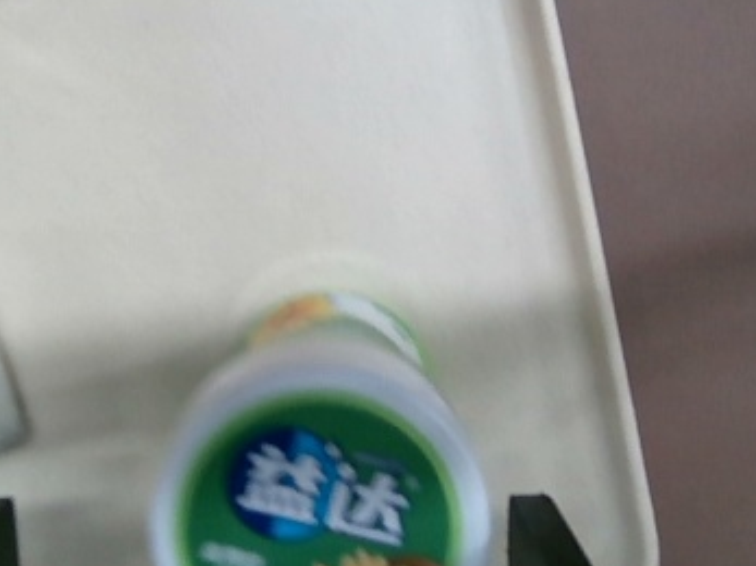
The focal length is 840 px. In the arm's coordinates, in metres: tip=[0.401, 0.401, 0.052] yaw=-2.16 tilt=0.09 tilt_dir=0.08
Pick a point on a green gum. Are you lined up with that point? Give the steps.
Green gum: pixel (319, 510)
Going straight down, the gripper lands at: (270, 504)
Error right in the image ≈ 0.011 m
Error up in the image ≈ 0.009 m
Image right, in the arm's axes = (cos(yaw), sin(yaw)) = (cos(-2.16), sin(-2.16)) = (-0.556, -0.831)
Image up, in the arm's axes = (-sin(yaw), cos(yaw)) = (0.831, -0.556)
Move = error right × image right + error up × image up = 0.011 × (-0.556, -0.831) + 0.009 × (0.831, -0.556) = (0.001, -0.014) m
Target = tip + move = (0.401, 0.401) + (0.001, -0.014) = (0.402, 0.387) m
Distance to move = √(0.001² + (-0.014)²) = 0.014 m
Lined up (within 0.02 m)? 0.014 < 0.02, so yes
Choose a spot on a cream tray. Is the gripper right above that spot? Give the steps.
Cream tray: pixel (336, 20)
Going straight down, the gripper lands at: (270, 504)
Error right in the image ≈ 0.011 m
Error up in the image ≈ 0.099 m
Image right, in the arm's axes = (cos(yaw), sin(yaw)) = (cos(-2.16), sin(-2.16)) = (-0.556, -0.831)
Image up, in the arm's axes = (-sin(yaw), cos(yaw)) = (0.831, -0.556)
Move = error right × image right + error up × image up = 0.011 × (-0.556, -0.831) + 0.099 × (0.831, -0.556) = (0.076, -0.064) m
Target = tip + move = (0.401, 0.401) + (0.076, -0.064) = (0.477, 0.337) m
Distance to move = √(0.076² + (-0.064)²) = 0.099 m
Lined up (within 0.02 m)? 0.099 ≥ 0.02, so no
